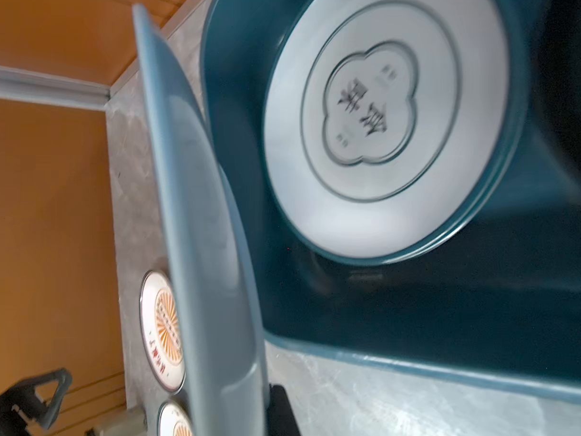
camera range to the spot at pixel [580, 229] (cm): 16.4
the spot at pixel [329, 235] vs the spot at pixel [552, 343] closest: spot at pixel [552, 343]
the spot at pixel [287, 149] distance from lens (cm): 25.9
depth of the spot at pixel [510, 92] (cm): 15.9
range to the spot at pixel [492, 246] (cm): 18.9
